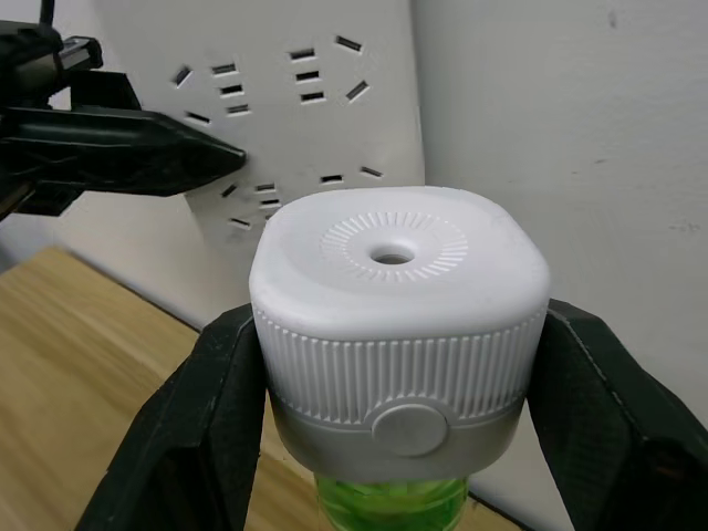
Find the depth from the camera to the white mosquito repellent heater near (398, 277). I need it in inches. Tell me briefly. Depth: 3.0 inches.
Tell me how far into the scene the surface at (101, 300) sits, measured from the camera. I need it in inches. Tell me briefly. It's 19.5 inches away.
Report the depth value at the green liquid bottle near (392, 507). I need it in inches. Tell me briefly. It's roughly 3.5 inches from the lens.
